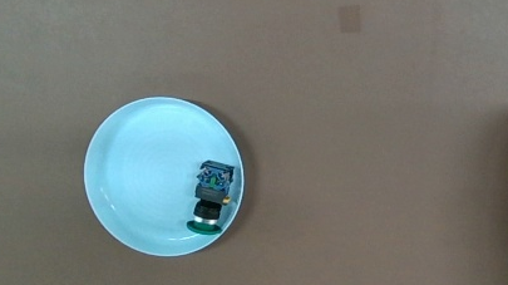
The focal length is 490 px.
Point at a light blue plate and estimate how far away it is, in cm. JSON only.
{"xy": [147, 151], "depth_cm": 56.5}
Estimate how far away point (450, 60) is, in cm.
54.3
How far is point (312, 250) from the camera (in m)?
0.573
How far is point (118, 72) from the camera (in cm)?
55.8
